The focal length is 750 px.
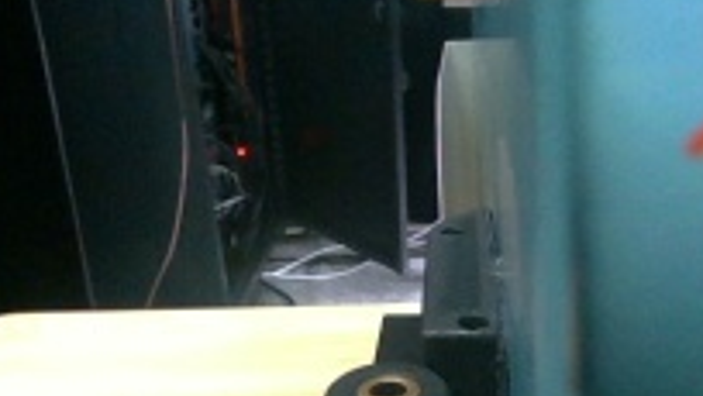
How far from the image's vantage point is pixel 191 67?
4.641 feet

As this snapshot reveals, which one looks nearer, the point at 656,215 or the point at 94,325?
the point at 656,215

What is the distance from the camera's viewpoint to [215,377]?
1.277ft

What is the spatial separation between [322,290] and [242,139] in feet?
1.446

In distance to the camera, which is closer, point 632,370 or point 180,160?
point 632,370

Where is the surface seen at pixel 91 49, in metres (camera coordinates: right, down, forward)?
(-0.414, -0.238, 1.301)

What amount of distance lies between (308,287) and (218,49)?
0.656 meters

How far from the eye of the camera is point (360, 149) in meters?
1.750

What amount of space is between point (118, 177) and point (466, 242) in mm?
1307

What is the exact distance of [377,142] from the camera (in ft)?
5.509

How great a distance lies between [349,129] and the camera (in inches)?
69.60

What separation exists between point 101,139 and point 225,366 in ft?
3.316

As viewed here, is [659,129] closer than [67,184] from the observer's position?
Yes

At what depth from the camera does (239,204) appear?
1837 mm

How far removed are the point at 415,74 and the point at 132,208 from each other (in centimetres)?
73.9

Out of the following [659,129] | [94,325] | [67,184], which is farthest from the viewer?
[67,184]

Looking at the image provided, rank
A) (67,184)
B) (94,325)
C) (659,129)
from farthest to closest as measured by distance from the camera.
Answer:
(67,184) > (94,325) > (659,129)

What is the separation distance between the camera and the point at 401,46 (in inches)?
64.62

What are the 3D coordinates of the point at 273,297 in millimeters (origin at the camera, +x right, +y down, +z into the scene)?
(-184, 247, 1866)

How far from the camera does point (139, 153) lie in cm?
136.0

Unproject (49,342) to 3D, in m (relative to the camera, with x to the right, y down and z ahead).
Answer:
(-0.167, 0.082, 0.441)

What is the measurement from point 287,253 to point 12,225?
89.1 cm

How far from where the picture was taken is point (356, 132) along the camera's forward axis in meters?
1.744
